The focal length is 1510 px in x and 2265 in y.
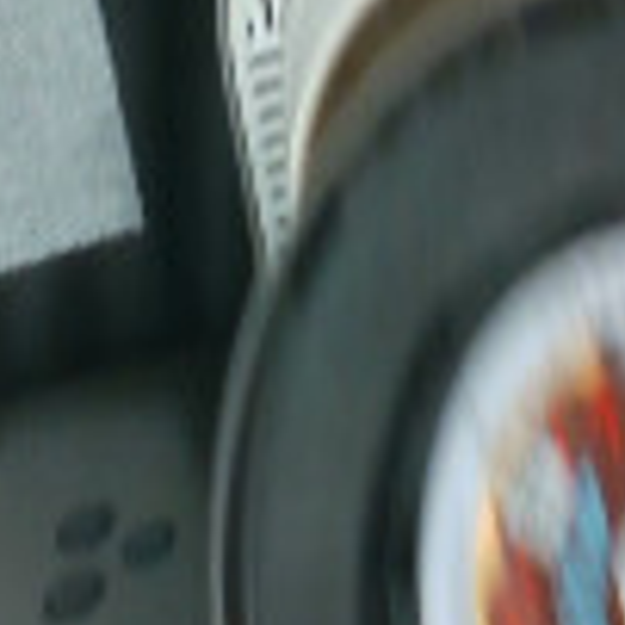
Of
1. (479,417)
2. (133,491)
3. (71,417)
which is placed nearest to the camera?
(479,417)

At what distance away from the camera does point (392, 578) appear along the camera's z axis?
18.6cm

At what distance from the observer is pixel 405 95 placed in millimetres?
187

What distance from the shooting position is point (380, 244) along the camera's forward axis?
0.186 meters

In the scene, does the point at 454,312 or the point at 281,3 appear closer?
the point at 454,312

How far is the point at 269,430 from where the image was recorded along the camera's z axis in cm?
19.1

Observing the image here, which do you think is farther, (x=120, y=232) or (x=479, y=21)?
(x=120, y=232)

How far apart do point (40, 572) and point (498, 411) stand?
0.256 metres

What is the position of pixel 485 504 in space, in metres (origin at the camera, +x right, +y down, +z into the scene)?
(0.019, 0.014, 0.165)

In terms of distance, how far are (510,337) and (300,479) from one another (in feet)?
0.118

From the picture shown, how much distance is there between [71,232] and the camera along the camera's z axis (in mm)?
471

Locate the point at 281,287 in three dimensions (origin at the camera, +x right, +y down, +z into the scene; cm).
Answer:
(-0.4, -0.2, 19.1)

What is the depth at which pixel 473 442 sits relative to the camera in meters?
0.166

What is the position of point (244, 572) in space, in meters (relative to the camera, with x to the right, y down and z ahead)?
(-0.009, 0.022, 0.193)

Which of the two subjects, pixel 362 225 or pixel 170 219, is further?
pixel 170 219

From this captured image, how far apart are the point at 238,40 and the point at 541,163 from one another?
25.3cm

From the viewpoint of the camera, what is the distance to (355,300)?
0.615 feet

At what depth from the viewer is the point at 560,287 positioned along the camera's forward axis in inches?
6.48

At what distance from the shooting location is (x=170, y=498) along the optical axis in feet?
1.340

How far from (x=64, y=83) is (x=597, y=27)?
29.5 centimetres

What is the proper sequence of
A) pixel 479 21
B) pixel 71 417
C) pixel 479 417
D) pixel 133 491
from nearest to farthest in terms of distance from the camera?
pixel 479 417 < pixel 479 21 < pixel 133 491 < pixel 71 417

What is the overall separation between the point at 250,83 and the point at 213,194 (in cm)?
4.2

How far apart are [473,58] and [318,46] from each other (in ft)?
0.521
